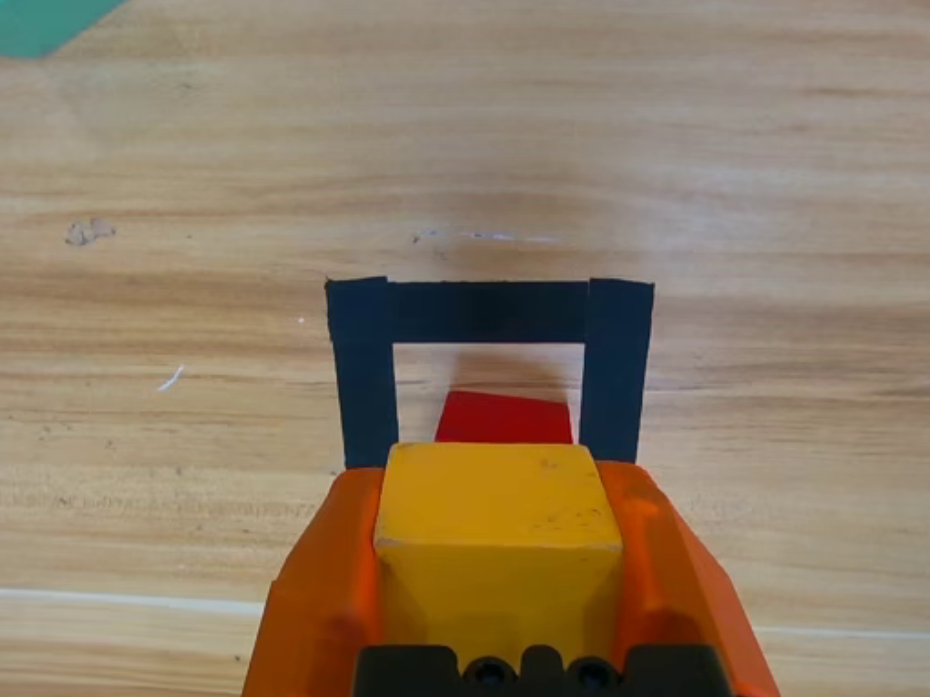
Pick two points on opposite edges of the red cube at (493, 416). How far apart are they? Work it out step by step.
Real span ≈ 4.1 cm
Endpoints: (444, 414), (571, 420)
Span in pixels = √((571 − 444)² + (420 − 414)²) = 127 px
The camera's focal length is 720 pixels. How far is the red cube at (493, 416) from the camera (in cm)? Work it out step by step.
Depth = focal length × real span / span in pixels = 720 × 4.1 / 127 = 23.2 cm
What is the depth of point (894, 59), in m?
0.185
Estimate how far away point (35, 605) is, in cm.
30.0
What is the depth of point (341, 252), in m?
0.222
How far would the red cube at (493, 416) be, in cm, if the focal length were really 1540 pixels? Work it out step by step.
Depth = focal length × real span / span in pixels = 1540 × 4.1 / 127 = 49.7 cm
